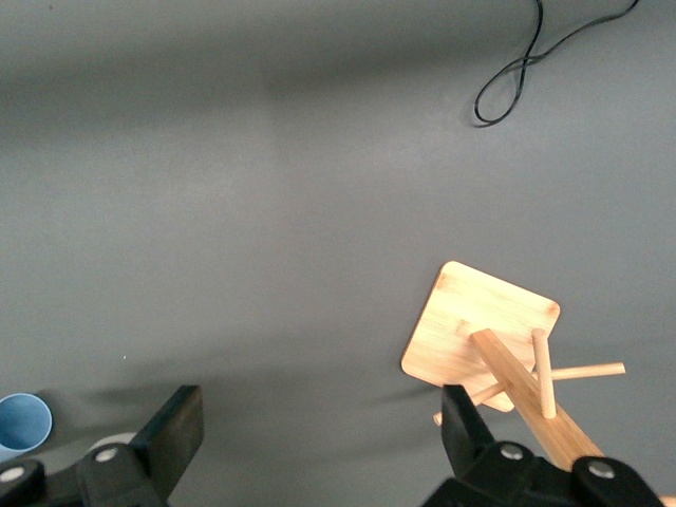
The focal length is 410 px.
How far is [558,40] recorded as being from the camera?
0.487 m

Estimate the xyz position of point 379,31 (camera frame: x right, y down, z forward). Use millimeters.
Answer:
(47, -274, 497)

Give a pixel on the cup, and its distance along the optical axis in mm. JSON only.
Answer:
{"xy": [21, 421], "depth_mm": 572}

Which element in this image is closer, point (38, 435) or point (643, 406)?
point (643, 406)

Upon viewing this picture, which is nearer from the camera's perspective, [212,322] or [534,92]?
[534,92]

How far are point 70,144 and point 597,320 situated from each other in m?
0.729

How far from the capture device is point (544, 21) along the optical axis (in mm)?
485

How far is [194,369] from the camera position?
1.861ft

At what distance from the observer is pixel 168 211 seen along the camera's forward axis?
1.773 ft

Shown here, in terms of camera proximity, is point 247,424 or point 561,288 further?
point 247,424

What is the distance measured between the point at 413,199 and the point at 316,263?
150 millimetres

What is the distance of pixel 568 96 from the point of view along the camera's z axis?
1.620 ft

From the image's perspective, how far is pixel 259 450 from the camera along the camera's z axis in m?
0.578

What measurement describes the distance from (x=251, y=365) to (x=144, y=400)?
16.8 centimetres

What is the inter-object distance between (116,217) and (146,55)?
8.36 inches

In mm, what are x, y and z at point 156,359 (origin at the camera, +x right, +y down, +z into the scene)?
(-257, 146, 568)

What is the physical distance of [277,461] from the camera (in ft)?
1.896

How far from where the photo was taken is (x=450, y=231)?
52.3 cm
